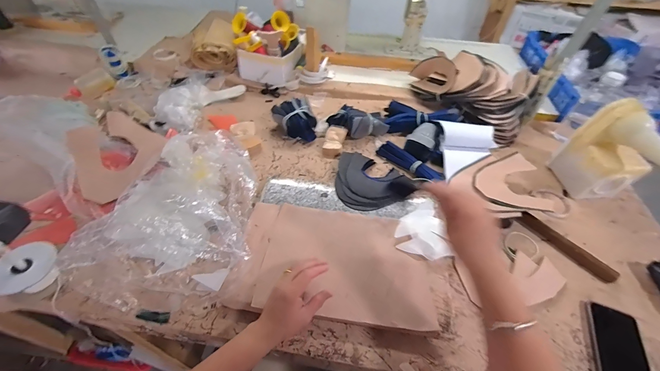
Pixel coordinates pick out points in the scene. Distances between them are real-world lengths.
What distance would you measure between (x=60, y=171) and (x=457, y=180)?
87.5 centimetres

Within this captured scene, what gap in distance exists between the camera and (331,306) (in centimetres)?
47.8

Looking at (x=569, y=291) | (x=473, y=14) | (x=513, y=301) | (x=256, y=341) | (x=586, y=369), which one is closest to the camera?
(x=513, y=301)

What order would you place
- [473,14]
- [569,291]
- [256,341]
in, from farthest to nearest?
[473,14]
[569,291]
[256,341]

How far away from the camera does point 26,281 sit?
0.463 metres

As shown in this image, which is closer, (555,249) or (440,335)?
(440,335)

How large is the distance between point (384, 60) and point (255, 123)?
1.832 ft

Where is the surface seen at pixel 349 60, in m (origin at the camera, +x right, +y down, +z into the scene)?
(0.072, -0.458, 1.038)

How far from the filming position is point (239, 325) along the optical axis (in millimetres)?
473

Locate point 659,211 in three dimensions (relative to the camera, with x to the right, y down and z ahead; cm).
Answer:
(183.2, 14.5, 157.3)

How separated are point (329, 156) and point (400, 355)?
18.85 inches

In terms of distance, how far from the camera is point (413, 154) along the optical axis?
2.404 feet

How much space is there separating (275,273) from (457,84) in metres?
0.730

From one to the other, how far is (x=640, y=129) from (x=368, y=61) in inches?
29.98

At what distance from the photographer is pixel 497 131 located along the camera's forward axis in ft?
2.650

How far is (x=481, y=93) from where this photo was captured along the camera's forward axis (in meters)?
0.798

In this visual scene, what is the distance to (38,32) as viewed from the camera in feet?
3.378

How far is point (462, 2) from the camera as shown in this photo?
6.583 feet

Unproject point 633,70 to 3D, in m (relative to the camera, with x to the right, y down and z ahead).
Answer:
(1.175, -0.446, 1.093)

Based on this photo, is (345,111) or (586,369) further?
(345,111)

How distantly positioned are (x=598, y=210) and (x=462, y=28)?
194.8cm

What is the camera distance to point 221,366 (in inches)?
15.36

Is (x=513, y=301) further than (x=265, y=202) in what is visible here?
No
